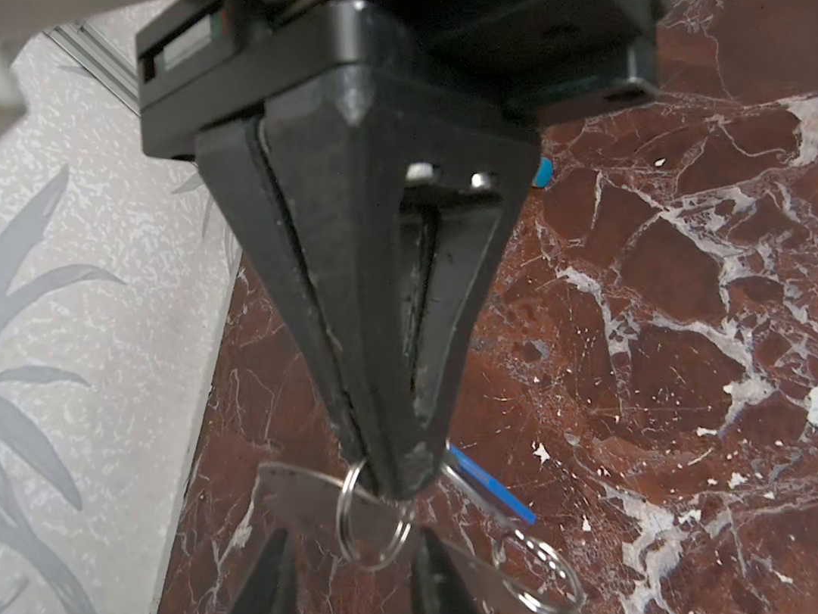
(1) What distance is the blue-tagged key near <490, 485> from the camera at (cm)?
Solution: 36.3 cm
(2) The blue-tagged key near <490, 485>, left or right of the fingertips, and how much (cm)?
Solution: right: 10.1 cm
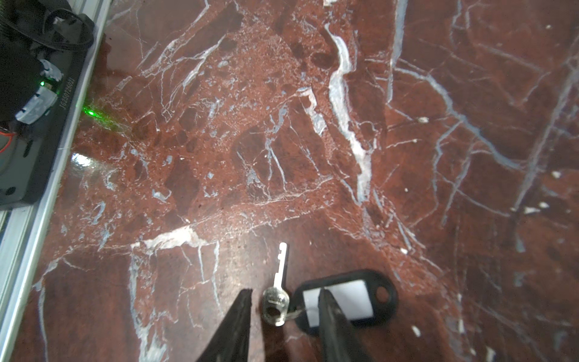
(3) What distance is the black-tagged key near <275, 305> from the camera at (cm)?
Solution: 10.2 cm
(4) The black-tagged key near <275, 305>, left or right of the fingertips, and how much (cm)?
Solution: left: 0.2 cm
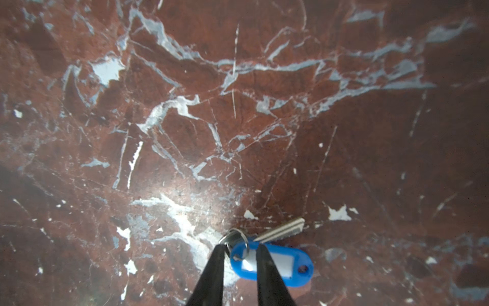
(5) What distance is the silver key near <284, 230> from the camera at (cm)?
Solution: 10.1 cm
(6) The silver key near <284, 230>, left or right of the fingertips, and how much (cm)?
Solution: right: 2.8 cm
